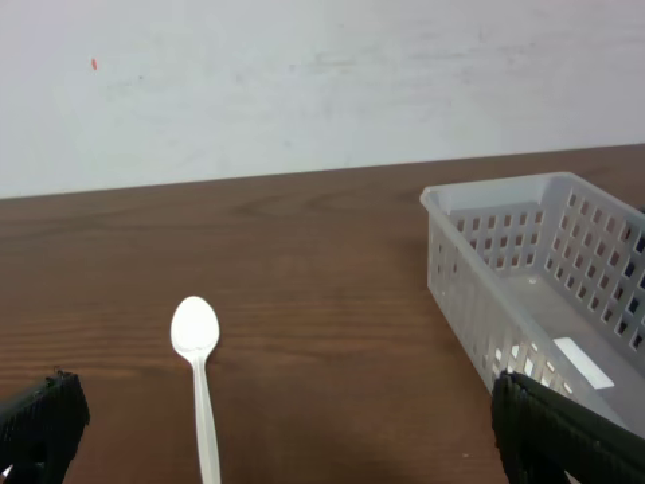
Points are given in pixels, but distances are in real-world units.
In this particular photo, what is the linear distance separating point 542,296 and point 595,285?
4.5cm

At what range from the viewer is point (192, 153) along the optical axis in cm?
58.1

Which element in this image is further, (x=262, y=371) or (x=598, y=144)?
(x=598, y=144)

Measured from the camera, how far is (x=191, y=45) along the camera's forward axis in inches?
20.17

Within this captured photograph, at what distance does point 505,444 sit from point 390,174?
0.527 meters

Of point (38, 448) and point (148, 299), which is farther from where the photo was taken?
point (148, 299)

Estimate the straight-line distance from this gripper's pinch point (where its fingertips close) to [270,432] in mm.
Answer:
196

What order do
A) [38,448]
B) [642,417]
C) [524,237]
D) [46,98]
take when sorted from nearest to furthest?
[38,448] → [642,417] → [524,237] → [46,98]

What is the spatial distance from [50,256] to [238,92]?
29.6 cm

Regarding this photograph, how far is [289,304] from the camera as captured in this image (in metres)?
0.374

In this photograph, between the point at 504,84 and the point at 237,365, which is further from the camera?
the point at 504,84

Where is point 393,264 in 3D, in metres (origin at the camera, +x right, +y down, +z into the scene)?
(0.065, 0.021, 0.422)

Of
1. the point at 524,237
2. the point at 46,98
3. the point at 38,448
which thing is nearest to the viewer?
the point at 38,448

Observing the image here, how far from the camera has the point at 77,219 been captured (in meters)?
0.515

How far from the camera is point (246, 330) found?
1.142 feet

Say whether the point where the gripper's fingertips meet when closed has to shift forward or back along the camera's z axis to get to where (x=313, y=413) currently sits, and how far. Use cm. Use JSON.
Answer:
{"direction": "forward", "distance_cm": 18.7}

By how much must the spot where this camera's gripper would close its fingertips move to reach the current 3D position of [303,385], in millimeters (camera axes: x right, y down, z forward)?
(-4, 65, 206)

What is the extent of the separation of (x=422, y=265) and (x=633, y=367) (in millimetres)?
170

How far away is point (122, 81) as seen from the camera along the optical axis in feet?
1.713

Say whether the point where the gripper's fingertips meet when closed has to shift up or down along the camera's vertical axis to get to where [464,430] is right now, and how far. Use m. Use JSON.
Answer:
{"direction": "down", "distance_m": 0.081}

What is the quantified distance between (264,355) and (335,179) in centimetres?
32.1

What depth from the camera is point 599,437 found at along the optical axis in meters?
0.069

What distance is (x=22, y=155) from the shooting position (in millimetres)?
552

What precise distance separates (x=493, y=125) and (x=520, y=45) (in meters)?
0.102

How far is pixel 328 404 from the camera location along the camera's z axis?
288mm

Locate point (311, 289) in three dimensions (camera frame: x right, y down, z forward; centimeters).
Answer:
(-1.1, 4.2, 39.0)

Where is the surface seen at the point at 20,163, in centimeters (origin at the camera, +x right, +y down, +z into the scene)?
(-41.2, -10.8, 55.7)
